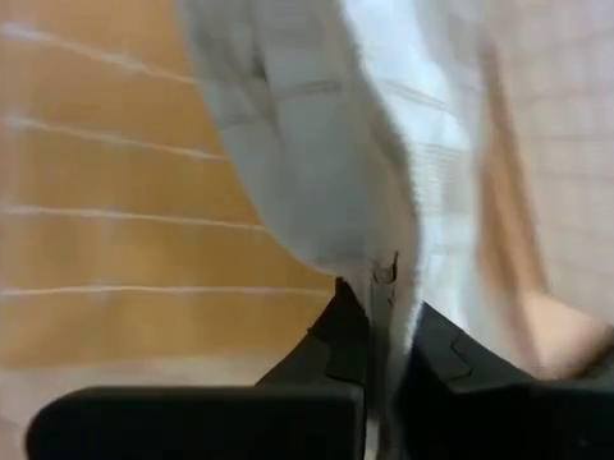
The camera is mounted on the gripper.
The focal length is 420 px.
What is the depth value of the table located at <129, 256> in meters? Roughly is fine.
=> ~0.21 m
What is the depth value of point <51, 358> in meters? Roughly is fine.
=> ~0.21 m
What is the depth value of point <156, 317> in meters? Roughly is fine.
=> ~0.22 m
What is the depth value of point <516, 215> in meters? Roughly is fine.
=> ~0.29 m
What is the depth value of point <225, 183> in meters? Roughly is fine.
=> ~0.22 m
